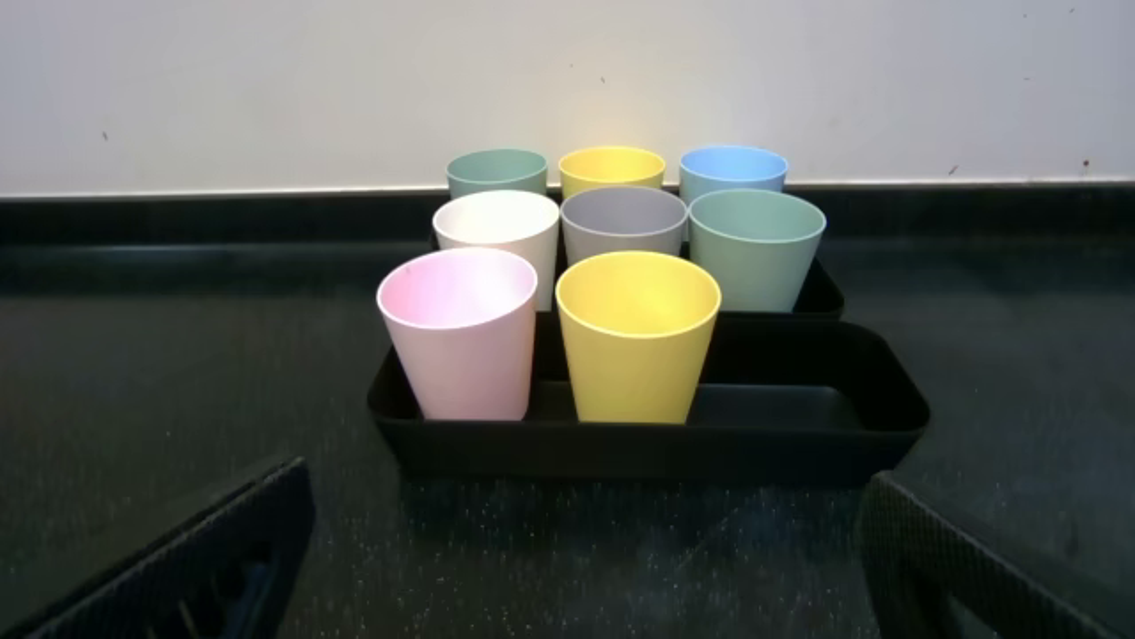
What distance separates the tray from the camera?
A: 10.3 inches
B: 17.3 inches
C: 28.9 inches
A: 10.3 inches
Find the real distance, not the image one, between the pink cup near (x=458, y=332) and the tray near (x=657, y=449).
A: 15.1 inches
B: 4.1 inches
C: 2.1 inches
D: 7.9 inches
B: 4.1 inches
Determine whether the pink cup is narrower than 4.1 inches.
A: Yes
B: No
A: Yes
